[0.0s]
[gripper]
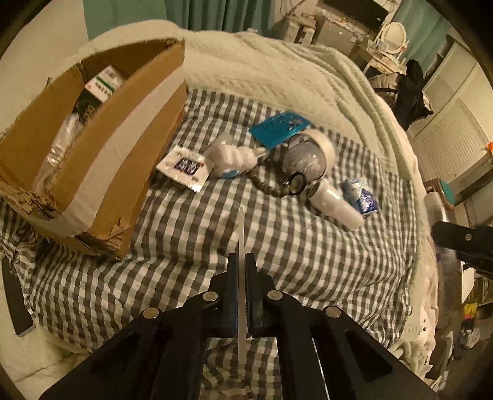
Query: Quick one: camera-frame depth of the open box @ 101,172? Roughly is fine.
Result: 0.11 metres.
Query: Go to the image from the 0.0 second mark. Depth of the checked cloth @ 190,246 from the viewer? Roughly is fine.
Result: 0.20 metres.
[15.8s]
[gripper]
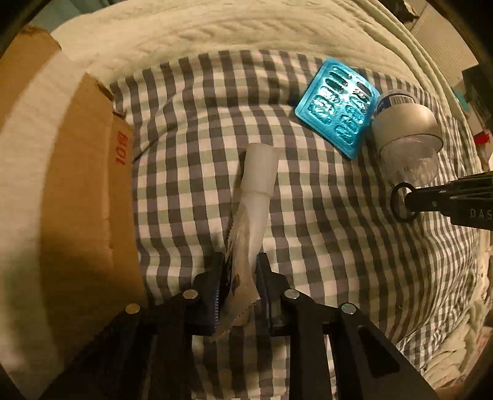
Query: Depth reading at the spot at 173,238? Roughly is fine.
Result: 0.12 metres.
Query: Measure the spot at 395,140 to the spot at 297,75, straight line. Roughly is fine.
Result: 0.09 metres.
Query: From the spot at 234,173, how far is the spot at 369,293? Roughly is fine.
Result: 0.13 metres.
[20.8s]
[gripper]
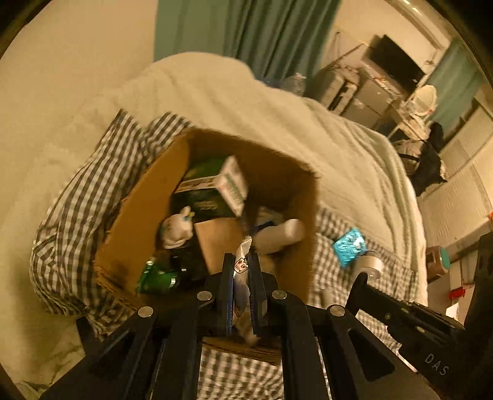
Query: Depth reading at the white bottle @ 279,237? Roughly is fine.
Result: 0.23 metres.
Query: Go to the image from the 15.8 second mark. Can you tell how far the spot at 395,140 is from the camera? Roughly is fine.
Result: 0.10 metres.
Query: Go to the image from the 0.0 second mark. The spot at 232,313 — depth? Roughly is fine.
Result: 0.07 metres.
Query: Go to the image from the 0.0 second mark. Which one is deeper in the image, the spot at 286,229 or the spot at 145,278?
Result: The spot at 286,229.
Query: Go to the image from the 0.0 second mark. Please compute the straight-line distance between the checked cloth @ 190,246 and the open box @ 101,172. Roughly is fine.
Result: 0.12 metres.
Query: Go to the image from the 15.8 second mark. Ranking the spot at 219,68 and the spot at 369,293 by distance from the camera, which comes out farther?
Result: The spot at 219,68.
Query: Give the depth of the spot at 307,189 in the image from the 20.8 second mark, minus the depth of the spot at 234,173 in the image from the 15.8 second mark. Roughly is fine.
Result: 0.14 metres.
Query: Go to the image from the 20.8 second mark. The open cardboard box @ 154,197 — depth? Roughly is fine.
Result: 0.23 metres.
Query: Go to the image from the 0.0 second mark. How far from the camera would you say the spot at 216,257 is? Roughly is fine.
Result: 0.20 metres.
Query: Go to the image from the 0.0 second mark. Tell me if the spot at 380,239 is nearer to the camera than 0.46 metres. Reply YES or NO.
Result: YES.
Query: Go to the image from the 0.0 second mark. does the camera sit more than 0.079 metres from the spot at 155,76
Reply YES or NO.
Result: YES.
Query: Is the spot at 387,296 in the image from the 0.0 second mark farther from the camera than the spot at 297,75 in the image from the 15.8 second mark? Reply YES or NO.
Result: YES.
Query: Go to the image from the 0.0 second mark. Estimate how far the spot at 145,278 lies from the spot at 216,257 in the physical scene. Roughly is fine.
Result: 0.08 metres.
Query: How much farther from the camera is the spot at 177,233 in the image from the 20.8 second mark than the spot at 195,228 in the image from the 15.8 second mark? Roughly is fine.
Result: 0.13 metres.
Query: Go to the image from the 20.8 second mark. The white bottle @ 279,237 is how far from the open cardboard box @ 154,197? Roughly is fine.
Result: 0.17 metres.
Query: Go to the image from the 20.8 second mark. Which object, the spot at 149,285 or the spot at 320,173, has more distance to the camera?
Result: The spot at 320,173.
